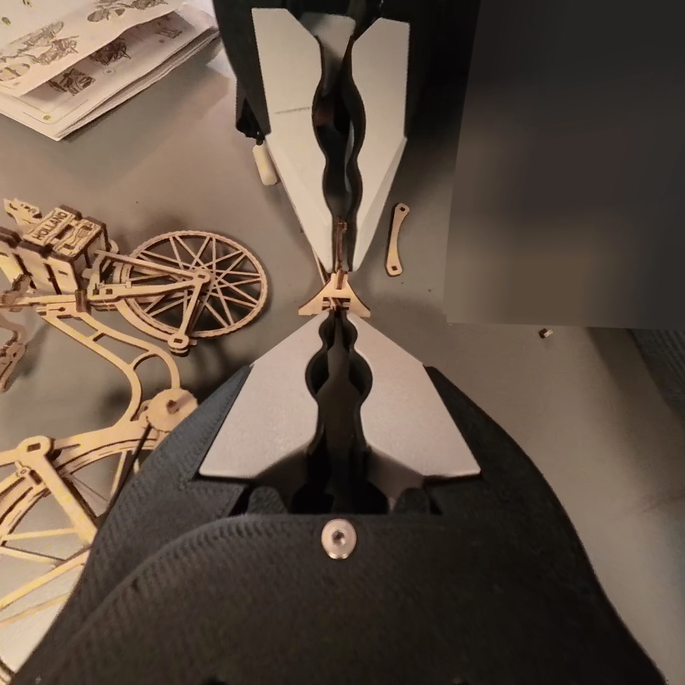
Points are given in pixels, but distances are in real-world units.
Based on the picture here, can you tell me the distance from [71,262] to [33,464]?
75 mm

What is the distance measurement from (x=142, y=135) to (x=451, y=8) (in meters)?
0.231

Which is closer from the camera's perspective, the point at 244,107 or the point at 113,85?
the point at 244,107

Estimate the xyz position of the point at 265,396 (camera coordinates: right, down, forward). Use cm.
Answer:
(-2.3, 1.6, 8.4)

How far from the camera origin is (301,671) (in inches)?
1.47

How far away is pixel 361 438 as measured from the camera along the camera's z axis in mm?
73

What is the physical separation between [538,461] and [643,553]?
6.2cm

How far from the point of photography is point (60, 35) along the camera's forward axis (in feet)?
0.599

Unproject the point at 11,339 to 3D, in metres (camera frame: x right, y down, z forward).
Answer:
(-0.148, -0.001, 0.128)

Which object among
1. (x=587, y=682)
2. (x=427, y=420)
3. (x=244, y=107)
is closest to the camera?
(x=587, y=682)

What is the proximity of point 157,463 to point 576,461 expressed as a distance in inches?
7.51

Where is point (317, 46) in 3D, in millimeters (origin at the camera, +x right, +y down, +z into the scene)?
(-10, -120, 116)

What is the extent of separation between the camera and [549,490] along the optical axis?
0.203 feet

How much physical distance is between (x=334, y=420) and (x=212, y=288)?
0.091 meters

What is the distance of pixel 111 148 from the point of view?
0.593 feet

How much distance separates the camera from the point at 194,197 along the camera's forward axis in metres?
0.177

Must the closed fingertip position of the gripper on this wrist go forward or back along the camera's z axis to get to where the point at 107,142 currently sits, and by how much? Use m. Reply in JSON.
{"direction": "forward", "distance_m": 0.030}

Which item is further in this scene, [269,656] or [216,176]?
[216,176]

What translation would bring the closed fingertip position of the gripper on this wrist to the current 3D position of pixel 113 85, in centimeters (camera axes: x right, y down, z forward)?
(-15.0, -15.3, 3.6)

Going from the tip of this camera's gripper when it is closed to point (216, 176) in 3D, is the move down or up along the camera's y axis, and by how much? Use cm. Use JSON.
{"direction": "up", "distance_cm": 9.2}

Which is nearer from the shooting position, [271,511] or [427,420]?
[271,511]

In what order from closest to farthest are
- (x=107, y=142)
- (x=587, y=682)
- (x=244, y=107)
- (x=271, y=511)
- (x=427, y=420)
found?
1. (x=587, y=682)
2. (x=271, y=511)
3. (x=427, y=420)
4. (x=244, y=107)
5. (x=107, y=142)

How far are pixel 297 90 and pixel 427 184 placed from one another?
0.391 ft

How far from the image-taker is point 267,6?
11.0 centimetres

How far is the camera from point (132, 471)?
0.101 meters

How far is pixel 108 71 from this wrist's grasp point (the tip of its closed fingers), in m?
0.229

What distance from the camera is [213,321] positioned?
15.2 centimetres
